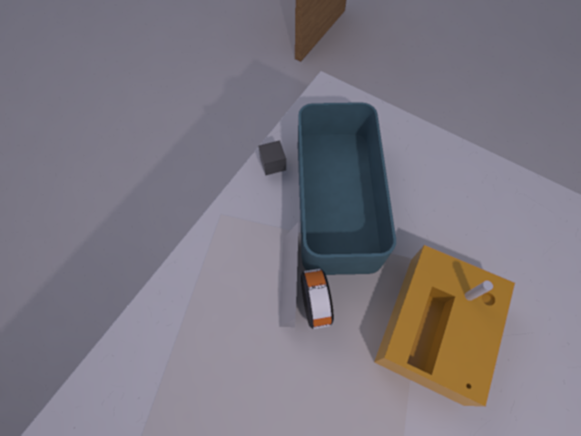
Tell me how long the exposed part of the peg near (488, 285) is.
58 mm
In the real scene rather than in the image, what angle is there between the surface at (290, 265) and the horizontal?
71 deg
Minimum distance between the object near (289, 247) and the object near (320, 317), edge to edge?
6 mm
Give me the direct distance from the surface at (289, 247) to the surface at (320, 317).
130 mm
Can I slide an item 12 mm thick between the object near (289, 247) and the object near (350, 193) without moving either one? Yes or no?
No
